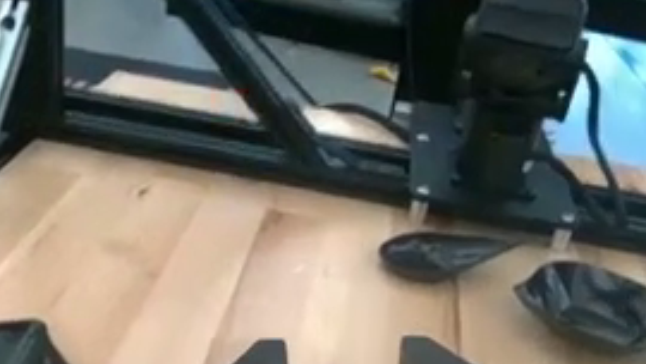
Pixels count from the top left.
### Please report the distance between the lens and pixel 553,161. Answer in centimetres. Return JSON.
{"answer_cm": 63.6}

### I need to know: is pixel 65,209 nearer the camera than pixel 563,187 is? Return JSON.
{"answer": true}

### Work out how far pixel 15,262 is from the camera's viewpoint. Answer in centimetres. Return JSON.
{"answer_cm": 45.4}

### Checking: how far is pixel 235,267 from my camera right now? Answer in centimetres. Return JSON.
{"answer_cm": 48.8}

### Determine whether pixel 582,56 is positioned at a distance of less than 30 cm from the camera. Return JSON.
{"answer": false}

